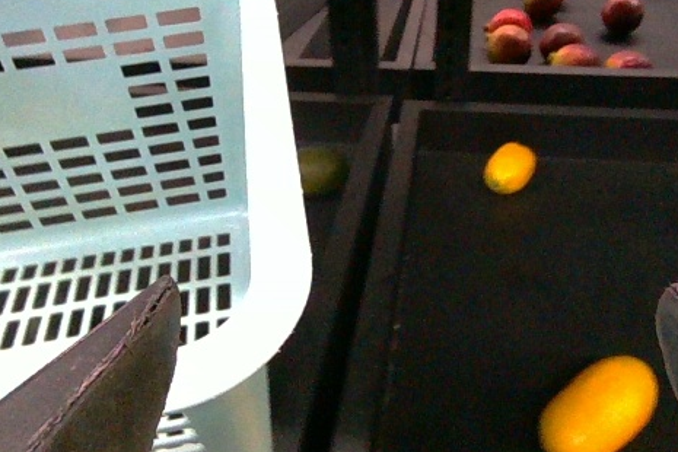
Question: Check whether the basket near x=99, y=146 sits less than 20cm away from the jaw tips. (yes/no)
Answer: no

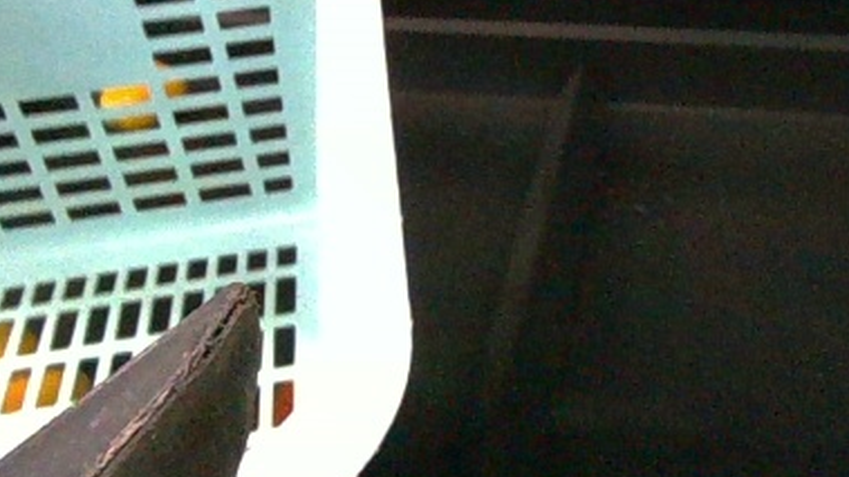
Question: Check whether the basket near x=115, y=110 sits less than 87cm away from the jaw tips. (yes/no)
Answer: yes

